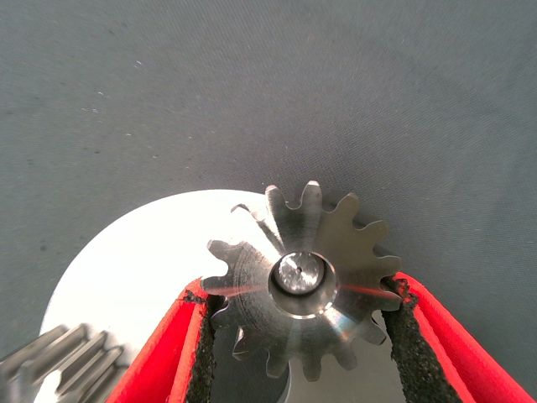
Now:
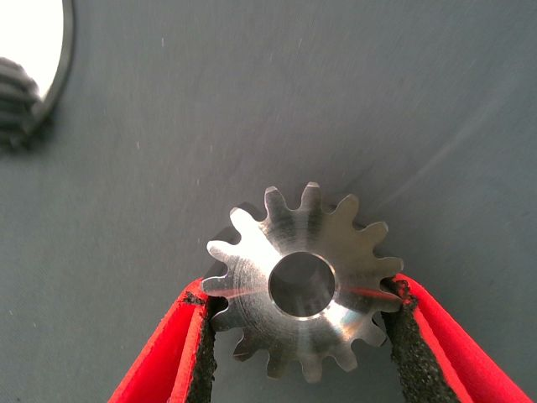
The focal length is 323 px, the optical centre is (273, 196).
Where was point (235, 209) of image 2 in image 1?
moved
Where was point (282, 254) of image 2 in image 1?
moved
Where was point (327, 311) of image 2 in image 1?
moved
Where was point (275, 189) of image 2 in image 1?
moved
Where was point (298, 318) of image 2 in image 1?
moved
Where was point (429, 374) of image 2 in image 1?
on the gripper
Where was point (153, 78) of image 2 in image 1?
out of view
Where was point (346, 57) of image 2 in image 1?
out of view
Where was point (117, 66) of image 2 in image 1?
out of view
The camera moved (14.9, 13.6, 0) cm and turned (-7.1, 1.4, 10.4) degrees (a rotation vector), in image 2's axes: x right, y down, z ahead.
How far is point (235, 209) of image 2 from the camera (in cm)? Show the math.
Match in image 1: it moved, so can't triangulate
Depth by eye ≈ 7.8 cm
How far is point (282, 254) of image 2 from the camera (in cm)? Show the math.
Match in image 1: it moved, so can't triangulate
Depth by eye ≈ 7.6 cm
